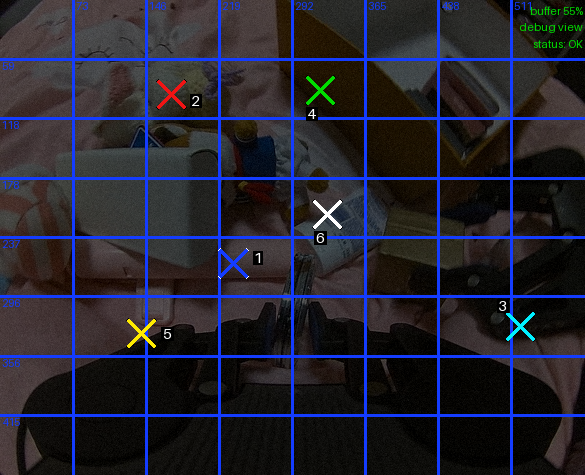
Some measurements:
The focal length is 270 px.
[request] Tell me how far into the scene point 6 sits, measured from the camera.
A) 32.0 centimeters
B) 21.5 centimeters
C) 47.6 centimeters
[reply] B
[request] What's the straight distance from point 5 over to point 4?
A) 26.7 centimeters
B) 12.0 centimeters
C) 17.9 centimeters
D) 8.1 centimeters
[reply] A
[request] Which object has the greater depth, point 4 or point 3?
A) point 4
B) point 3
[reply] A
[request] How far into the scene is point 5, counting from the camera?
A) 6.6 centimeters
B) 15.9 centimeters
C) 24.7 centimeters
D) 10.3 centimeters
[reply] B
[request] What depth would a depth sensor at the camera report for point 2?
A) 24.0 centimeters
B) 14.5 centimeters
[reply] B
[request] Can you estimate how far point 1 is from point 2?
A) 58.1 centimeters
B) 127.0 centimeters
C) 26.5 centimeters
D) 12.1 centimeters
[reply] D
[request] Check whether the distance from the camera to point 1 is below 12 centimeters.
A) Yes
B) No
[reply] B
